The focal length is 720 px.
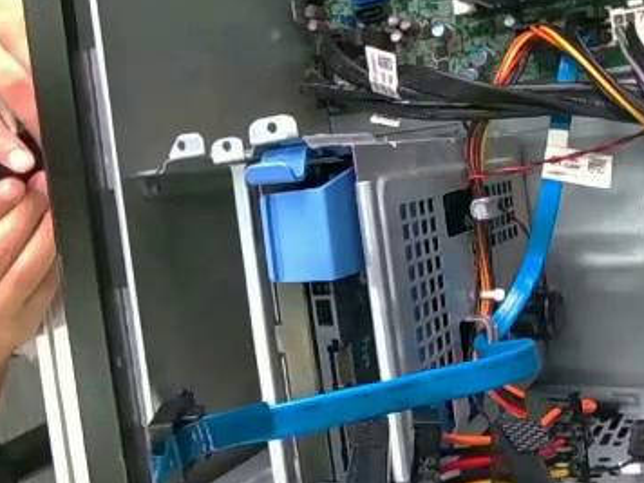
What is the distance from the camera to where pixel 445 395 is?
169mm

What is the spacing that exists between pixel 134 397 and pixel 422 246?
103 mm

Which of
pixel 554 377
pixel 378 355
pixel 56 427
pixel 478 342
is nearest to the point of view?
pixel 378 355

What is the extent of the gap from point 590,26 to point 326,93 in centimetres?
11.2

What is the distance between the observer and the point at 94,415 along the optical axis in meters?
0.243

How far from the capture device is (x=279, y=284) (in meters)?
0.218

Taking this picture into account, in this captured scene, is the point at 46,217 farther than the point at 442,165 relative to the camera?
Yes

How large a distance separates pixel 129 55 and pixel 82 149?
0.117 feet

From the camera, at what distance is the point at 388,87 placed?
26.7 centimetres

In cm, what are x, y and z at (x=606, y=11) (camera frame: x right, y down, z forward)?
(11.3, -9.1, 26.9)

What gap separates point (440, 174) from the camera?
246mm

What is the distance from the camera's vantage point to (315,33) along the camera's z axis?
352 millimetres

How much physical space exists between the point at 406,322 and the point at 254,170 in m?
0.065

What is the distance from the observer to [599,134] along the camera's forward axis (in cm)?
29.4

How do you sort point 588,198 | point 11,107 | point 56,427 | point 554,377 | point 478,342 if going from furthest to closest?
1. point 56,427
2. point 11,107
3. point 554,377
4. point 588,198
5. point 478,342

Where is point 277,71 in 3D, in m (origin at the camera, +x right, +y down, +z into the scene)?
(-0.020, -0.078, 0.329)

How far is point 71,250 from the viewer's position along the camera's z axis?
23.8cm

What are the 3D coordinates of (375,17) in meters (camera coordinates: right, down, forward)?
(0.025, -0.105, 0.329)

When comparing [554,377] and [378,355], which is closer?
[378,355]

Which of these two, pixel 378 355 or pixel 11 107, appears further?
pixel 11 107

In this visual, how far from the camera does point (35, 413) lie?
2.878 feet

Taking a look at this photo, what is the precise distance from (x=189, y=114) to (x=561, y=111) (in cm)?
13.5

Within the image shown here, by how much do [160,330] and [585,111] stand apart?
0.162 metres
